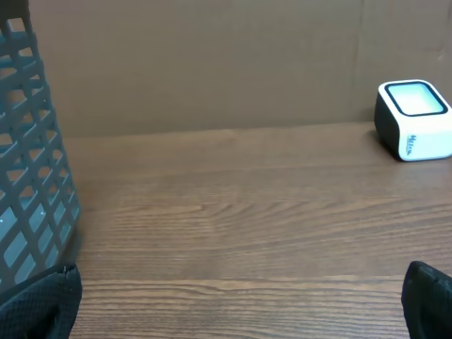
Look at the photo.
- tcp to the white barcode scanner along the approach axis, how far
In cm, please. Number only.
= 35.9
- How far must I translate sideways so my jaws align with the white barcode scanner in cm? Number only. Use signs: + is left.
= -26.2
